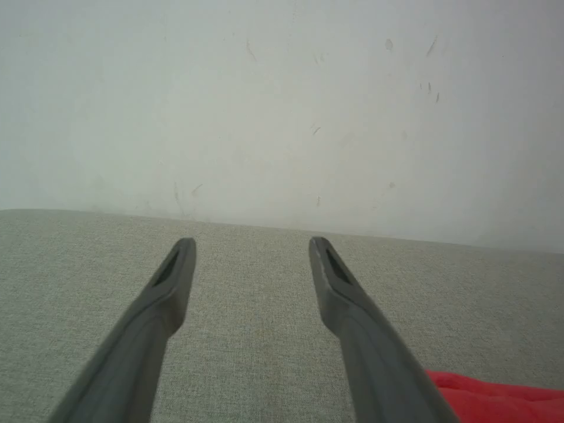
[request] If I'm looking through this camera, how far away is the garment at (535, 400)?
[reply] 8.5 inches.
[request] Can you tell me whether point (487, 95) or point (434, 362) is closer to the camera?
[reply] Point (434, 362).
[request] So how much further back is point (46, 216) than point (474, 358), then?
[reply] 5.5 inches.
